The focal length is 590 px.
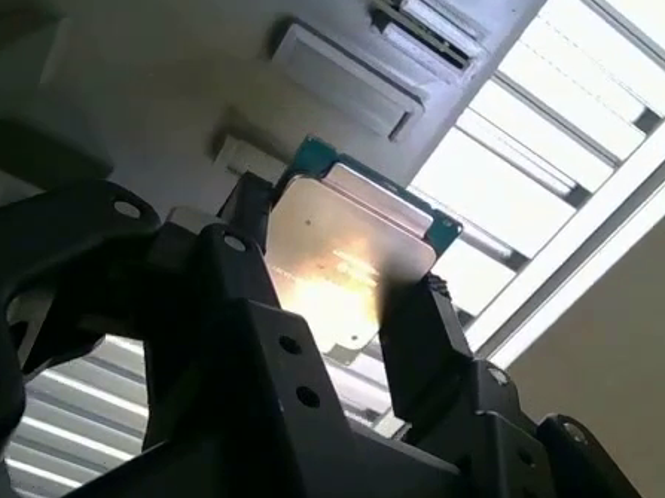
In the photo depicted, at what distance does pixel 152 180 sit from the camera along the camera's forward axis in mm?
243

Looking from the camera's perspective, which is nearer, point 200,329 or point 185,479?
point 185,479

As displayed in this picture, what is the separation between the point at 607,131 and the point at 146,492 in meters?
0.243

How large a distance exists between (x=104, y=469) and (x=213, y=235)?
0.940 ft

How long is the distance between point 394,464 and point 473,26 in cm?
18.0

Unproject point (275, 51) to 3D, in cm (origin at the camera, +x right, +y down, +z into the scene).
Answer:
(-2.1, -7.3, 21.9)

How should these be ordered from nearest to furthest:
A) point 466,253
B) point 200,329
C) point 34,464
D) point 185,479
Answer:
point 185,479
point 200,329
point 466,253
point 34,464

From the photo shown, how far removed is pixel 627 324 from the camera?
4.447ft

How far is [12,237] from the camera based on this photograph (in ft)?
0.277

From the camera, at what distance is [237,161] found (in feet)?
0.760

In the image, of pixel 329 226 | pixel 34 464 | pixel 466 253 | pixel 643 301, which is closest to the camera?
pixel 329 226

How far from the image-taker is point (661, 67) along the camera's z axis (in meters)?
0.237

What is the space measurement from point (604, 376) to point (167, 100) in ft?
4.797

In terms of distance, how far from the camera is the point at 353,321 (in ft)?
0.502

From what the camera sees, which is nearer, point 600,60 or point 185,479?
point 185,479

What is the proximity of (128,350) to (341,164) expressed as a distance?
0.680 ft

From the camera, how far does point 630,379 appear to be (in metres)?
1.442

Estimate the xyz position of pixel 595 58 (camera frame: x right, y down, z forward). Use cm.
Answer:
(10.3, -7.4, 23.4)

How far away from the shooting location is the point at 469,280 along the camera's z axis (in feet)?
0.934

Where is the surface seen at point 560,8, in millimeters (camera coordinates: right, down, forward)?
(85, -90, 223)

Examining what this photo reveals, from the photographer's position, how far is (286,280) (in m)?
0.145

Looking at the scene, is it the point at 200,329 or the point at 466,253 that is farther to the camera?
the point at 466,253

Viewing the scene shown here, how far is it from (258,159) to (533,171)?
119mm
